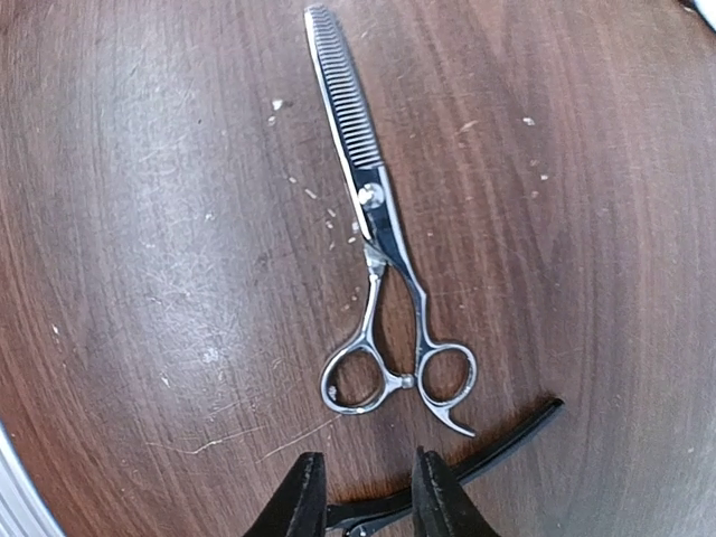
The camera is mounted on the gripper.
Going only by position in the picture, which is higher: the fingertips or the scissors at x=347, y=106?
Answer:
the scissors at x=347, y=106
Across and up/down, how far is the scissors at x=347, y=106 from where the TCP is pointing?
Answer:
left by 7 millimeters and up by 88 millimeters
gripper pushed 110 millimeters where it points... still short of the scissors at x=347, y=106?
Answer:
no
